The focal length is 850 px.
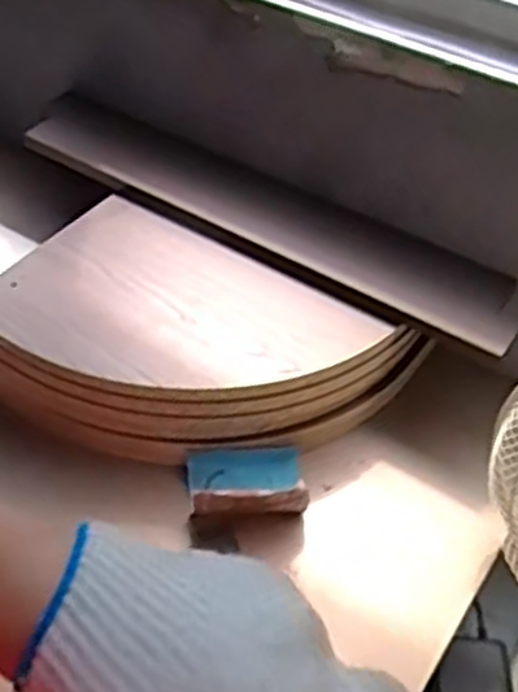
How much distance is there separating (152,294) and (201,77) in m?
0.31

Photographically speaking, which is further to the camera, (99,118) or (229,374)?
(99,118)

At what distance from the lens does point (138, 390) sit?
2.626 ft

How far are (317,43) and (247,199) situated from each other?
0.25 meters

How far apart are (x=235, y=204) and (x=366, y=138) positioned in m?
0.21

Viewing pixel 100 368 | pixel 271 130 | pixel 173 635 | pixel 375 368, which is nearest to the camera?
pixel 173 635

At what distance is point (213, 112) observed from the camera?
3.464 ft

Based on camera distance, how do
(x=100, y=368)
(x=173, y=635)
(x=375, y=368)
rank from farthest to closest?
(x=375, y=368) → (x=100, y=368) → (x=173, y=635)

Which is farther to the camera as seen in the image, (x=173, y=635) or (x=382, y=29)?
(x=382, y=29)

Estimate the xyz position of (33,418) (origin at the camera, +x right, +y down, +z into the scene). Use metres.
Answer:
(-0.235, 0.076, 0.868)

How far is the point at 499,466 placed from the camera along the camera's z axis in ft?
2.48

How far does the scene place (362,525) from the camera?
0.83 m

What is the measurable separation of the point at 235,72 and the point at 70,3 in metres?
0.23

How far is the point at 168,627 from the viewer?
0.26m

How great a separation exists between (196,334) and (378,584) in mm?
289

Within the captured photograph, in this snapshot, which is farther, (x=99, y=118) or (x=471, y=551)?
(x=99, y=118)

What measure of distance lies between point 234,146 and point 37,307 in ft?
1.20

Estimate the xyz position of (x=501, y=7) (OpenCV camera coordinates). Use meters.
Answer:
(0.235, -0.330, 0.848)

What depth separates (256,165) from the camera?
3.540 feet

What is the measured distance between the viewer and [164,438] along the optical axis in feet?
2.75

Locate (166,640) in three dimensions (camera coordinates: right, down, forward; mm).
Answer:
(-28, 90, 260)

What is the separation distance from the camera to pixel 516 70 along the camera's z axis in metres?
0.81

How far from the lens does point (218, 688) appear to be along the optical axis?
0.857ft
